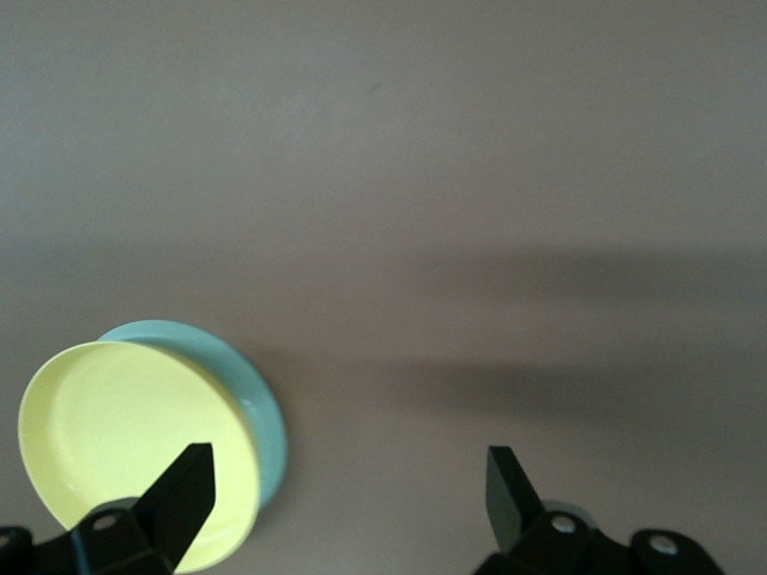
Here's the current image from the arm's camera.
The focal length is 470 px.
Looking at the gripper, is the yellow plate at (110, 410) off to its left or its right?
left
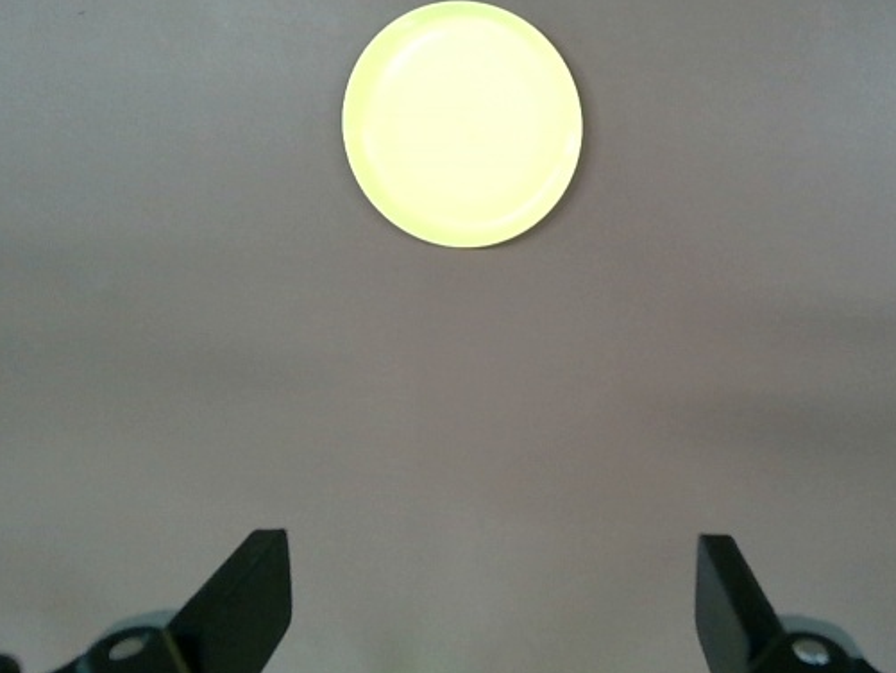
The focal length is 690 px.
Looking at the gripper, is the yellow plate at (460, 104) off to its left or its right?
left
